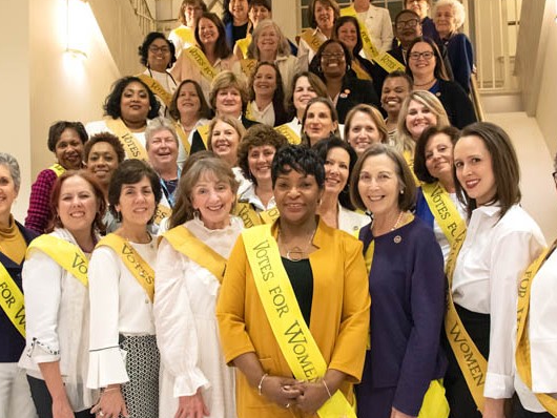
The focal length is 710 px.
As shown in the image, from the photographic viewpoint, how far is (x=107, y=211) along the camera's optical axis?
308 centimetres

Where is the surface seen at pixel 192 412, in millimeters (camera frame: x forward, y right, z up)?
(2272, -278, -661)

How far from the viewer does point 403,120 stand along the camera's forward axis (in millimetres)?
3358

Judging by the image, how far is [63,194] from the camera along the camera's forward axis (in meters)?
2.61

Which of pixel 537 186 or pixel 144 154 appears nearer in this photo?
pixel 144 154

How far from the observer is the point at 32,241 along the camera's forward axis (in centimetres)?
273

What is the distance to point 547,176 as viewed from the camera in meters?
5.98

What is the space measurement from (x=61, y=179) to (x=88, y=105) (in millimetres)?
4424

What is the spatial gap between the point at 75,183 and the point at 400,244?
1.23 meters

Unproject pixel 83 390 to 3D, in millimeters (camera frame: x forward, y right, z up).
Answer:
(2431, -682, -634)

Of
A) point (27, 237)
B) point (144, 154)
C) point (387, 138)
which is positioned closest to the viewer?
point (27, 237)

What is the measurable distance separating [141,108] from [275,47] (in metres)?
1.19

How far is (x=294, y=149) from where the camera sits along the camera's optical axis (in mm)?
2213

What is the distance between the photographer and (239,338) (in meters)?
2.14

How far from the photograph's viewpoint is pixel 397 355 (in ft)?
7.00

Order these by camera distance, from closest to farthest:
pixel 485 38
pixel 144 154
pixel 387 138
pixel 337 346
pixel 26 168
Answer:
pixel 337 346
pixel 387 138
pixel 144 154
pixel 26 168
pixel 485 38

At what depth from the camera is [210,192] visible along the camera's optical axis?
2438 mm

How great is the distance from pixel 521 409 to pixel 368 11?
15.3ft

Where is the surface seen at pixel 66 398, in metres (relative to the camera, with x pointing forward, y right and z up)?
(2.40, -0.73, -0.66)

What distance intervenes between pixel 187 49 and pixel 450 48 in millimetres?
1998

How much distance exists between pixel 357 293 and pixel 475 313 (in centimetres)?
35

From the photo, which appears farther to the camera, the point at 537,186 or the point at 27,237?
the point at 537,186

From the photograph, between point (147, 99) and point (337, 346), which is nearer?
point (337, 346)
